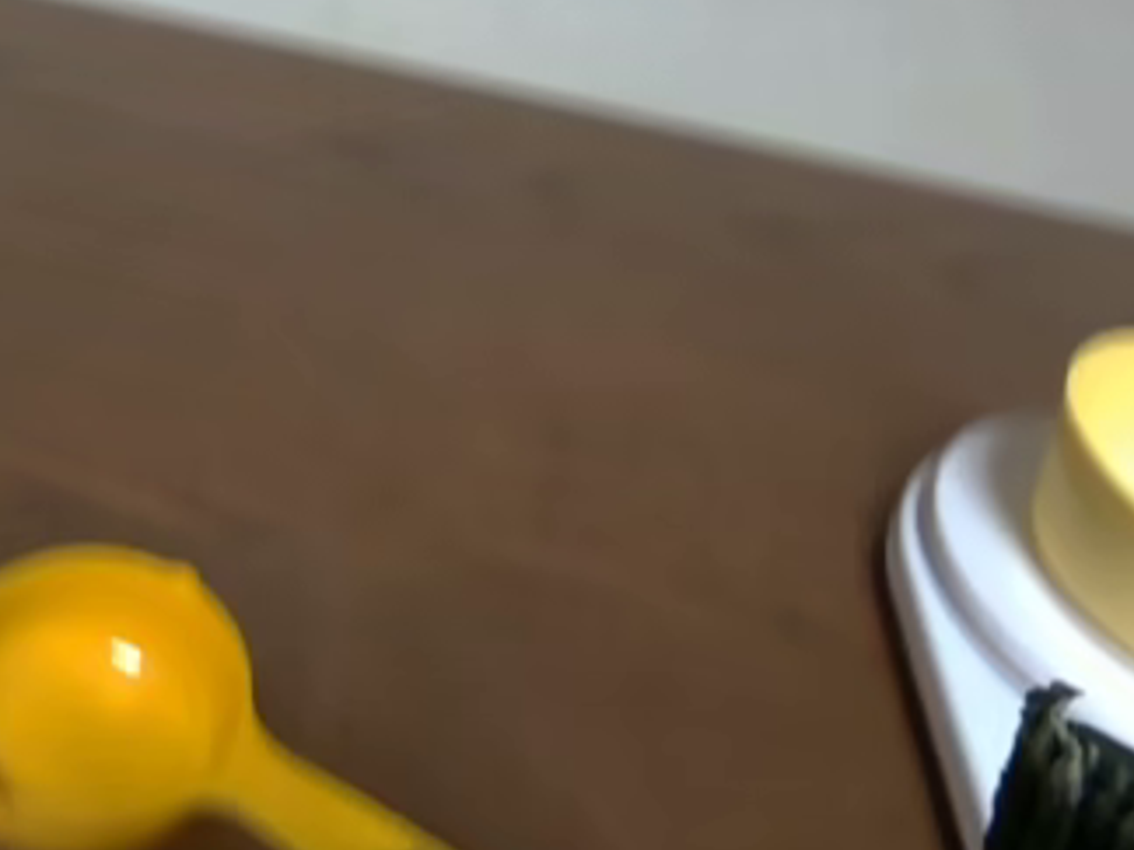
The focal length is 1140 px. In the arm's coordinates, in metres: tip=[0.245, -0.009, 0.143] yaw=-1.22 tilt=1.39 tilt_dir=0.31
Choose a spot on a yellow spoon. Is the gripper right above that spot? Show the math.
Yellow spoon: at (99, 739)
Spot straight below the gripper: below the image
Offset right in the image: about -0.054 m
Offset up in the image: about 0.100 m
Image right, in the arm's axes = (cos(yaw), sin(yaw)) = (cos(-1.22), sin(-1.22)) = (0.344, -0.939)
Image up, in the arm's axes = (-sin(yaw), cos(yaw)) = (0.939, 0.344)
Move = offset right * image right + offset up * image up = -0.054 * (0.344, -0.939) + 0.100 * (0.939, 0.344) = (0.075, 0.085) m
Goal = tip + move = (0.245, -0.009) + (0.075, 0.085) = (0.320, 0.076) m
Distance to move = sqrt(0.075^2 + 0.085^2) = 0.113 m
Lined up (within 0.02 m)? 0.113 >= 0.02, so no
